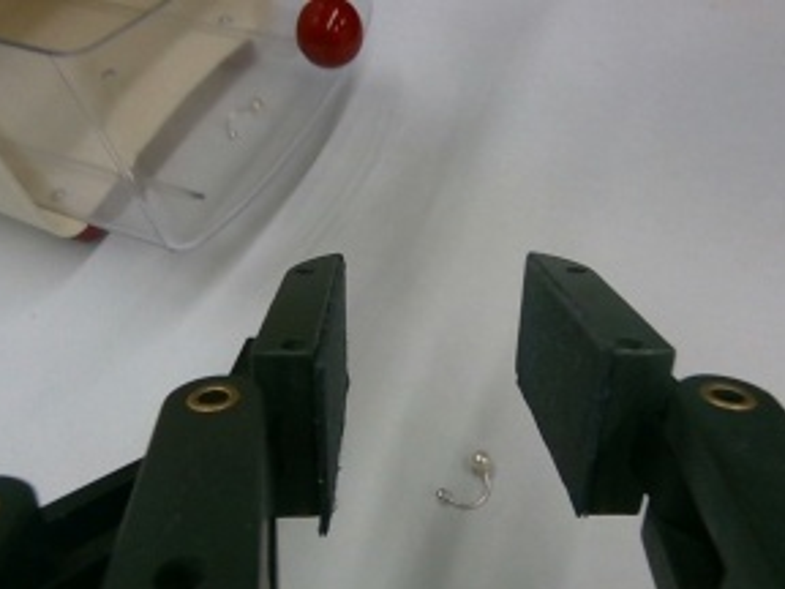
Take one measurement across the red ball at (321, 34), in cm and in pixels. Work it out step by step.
True size ≈ 1.6 cm
Edges: (298, 34), (361, 34)
Size in pixels = 361 - 298 = 63 px
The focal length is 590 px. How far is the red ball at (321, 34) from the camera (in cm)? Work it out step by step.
Depth = focal length * true size / size in pixels = 590 * 1.6 / 63 = 15.0 cm
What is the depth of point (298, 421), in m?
0.081
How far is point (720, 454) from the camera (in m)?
0.063
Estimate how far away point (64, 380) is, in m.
0.165
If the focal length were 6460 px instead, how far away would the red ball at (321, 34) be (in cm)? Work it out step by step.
Depth = focal length * true size / size in pixels = 6460 * 1.6 / 63 = 164.1 cm
